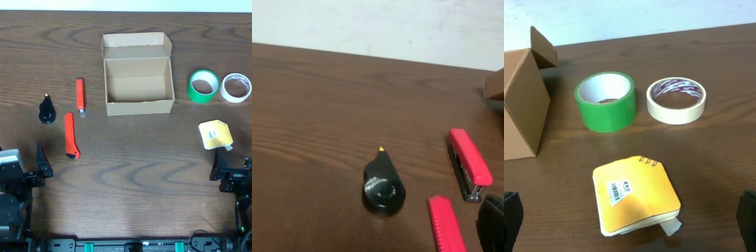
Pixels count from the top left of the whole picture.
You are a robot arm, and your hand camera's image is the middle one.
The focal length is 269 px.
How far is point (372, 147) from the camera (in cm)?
36.2
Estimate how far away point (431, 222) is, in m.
0.270
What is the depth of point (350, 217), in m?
0.274
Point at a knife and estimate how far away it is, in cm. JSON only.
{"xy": [447, 228], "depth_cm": 25.2}
